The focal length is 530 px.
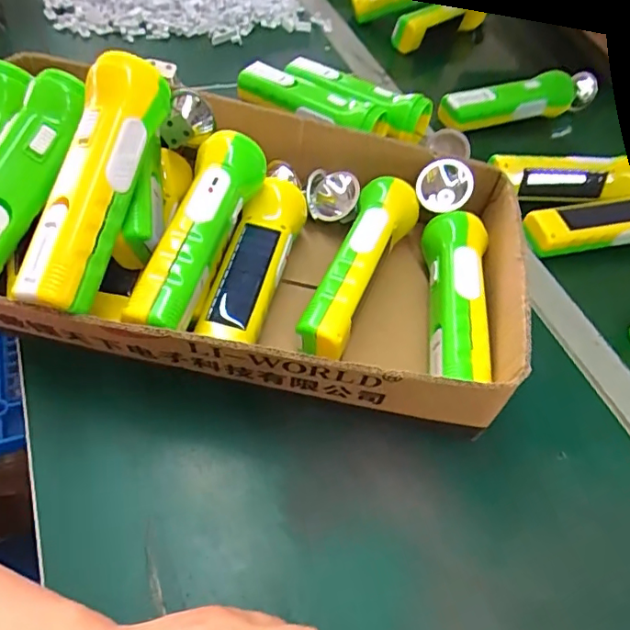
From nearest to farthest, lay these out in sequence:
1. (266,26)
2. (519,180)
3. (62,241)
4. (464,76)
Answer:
(62,241), (519,180), (266,26), (464,76)

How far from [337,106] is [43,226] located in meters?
0.317

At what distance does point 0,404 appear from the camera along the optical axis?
528 mm

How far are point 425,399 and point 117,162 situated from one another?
0.759 feet

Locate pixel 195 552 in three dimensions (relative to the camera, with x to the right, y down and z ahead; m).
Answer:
(-0.069, 0.137, 0.308)

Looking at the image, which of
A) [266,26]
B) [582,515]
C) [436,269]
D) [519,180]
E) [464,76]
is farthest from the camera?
[464,76]

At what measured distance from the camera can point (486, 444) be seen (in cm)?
36.9

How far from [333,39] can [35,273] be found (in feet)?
1.866

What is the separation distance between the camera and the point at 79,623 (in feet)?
0.764

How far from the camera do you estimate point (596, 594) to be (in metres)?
0.323

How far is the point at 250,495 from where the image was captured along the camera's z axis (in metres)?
0.335

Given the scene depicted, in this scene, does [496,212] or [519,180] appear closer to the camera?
[496,212]

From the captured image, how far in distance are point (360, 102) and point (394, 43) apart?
24.4 cm

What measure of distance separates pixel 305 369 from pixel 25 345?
0.650 ft

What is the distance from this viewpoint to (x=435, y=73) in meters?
0.826

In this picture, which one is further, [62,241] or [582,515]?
[582,515]

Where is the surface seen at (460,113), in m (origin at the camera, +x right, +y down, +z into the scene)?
(0.160, -0.222, 0.590)

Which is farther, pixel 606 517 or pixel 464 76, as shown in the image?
pixel 464 76

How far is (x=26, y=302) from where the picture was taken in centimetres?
30.5

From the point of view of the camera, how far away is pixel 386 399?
1.098 feet

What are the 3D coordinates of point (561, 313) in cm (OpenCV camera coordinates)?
(20.9, -0.1, 45.3)

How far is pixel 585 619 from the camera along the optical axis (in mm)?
314

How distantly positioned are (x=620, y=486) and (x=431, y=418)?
145mm
